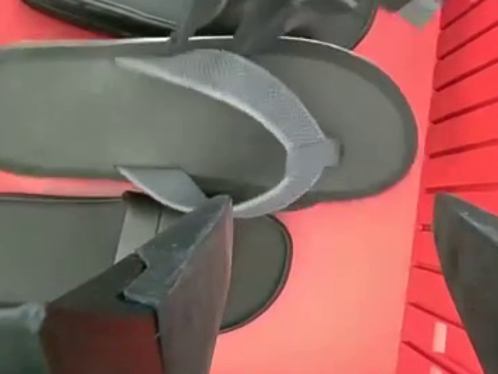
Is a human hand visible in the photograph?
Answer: No, none is visible.
Give the horizontal offset in the image from the fingertips to the thong flip-flop at (122, 105). Report lengths in cm. No need to be exact.
Answer: left 12
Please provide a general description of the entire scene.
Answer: Several dark sandals lie inside what appears to be a bright red plastic container with slatted sides. The most prominent one is a flip-flop with a grey textured thong strap. Dark gripper fingers extend into the view from the lower left and the right edge.
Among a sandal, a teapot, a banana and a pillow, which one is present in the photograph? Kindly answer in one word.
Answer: Sandal
